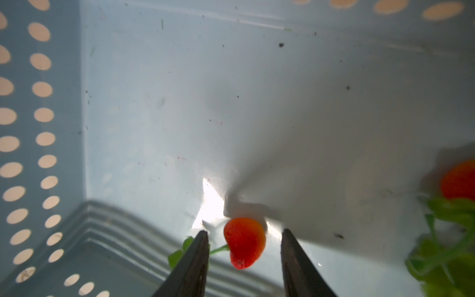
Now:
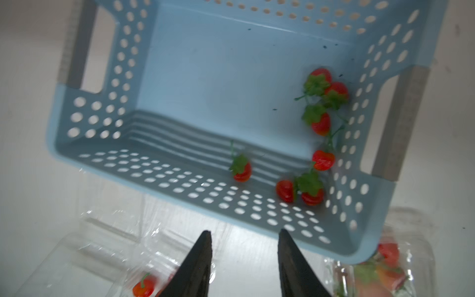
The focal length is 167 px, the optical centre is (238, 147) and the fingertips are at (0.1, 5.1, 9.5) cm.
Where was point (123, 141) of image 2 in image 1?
[74, 254]
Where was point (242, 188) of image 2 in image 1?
out of view
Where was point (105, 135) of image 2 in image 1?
[31, 272]
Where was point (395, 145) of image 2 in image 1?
out of view
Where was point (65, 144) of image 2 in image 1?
out of view
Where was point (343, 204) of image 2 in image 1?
out of view
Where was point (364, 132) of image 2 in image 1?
out of view
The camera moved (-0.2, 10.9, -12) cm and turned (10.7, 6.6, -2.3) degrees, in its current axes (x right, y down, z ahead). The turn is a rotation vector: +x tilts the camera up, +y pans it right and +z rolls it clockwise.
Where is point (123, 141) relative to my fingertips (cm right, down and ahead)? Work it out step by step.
Same point in image 1: (74, 254)
Lens distortion: small
Corrected for the turn = (74, 254) rotated by (-10.7, -6.6, 2.3) degrees = (-10, 317)
Shift in y = 317 − 141 = 176 px
Pixels from centre = 317 − 147 = 170 px
Depth = (focal length × move down − pixels from centre × move ahead) ÷ shift = (167 × 10.9 − 170 × (-12)) ÷ 176 = (1820.3 − (-2040)) ÷ 176 = 3860.3 ÷ 176 = 21.9 cm
Right of the camera ≈ -15.1 cm
Down from the camera ≈ -0.6 cm
Offset = (right, down, depth) − fingertips = (-15.1, -0.6, 21.9) − (0.1, 5.1, 9.5) = (-15.2, -5.7, 12.4) cm
Between the fingers? no
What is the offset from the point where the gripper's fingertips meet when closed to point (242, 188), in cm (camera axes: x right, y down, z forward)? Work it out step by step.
Same point in image 1: out of view, so can't triangulate
Depth by eye ≈ 19.6 cm
Right of the camera ≈ 0.5 cm
Down from the camera ≈ 4.6 cm
Offset = (right, down, depth) − fingertips = (0.5, 4.6, 19.6) − (0.1, 5.1, 9.5) = (0.4, -0.5, 10.1) cm
Between the fingers? no
